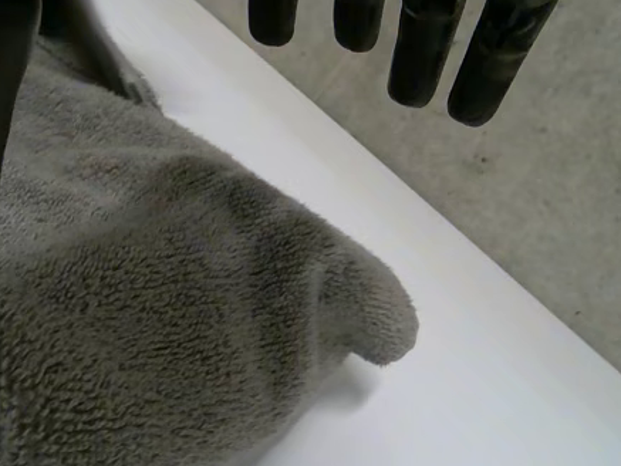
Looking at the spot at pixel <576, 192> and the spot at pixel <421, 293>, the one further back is the spot at pixel <576, 192>.
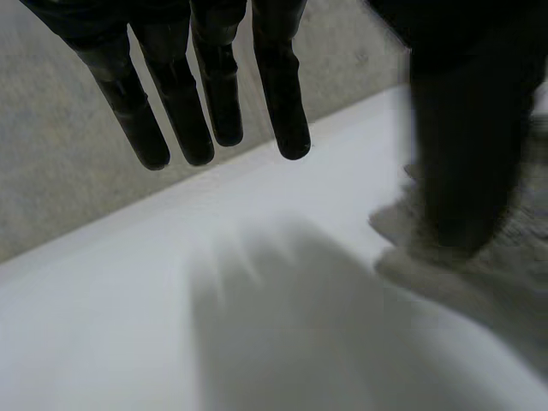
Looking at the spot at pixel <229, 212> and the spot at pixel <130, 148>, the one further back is the spot at pixel <130, 148>.
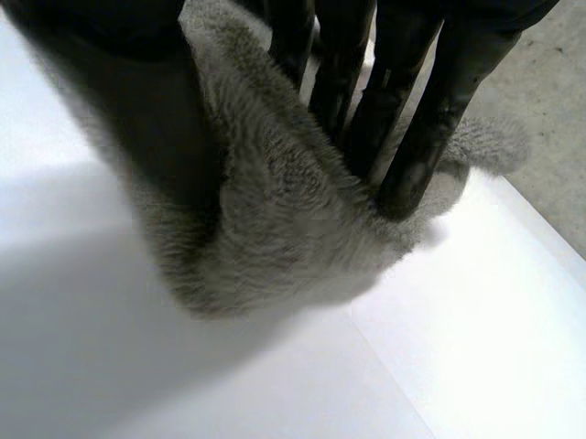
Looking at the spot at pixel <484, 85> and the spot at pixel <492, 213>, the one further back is the spot at pixel <484, 85>.
